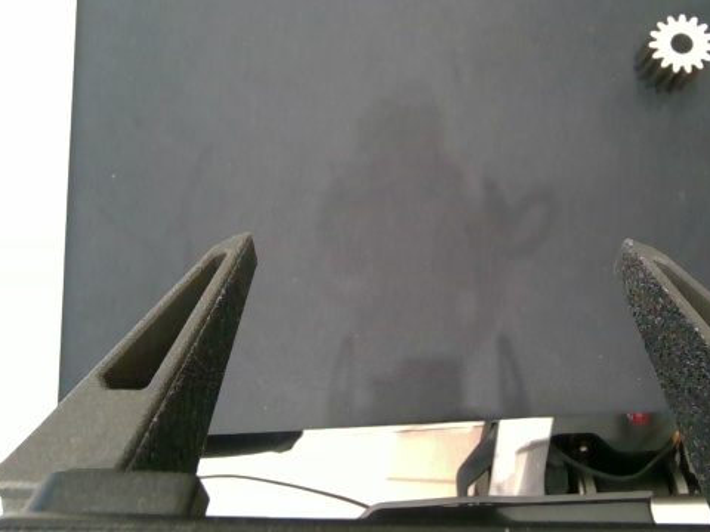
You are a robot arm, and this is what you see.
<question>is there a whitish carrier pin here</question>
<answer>No</answer>
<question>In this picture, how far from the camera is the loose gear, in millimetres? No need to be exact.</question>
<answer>About 309 mm</answer>
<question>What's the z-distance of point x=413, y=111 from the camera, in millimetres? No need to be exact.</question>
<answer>About 350 mm</answer>
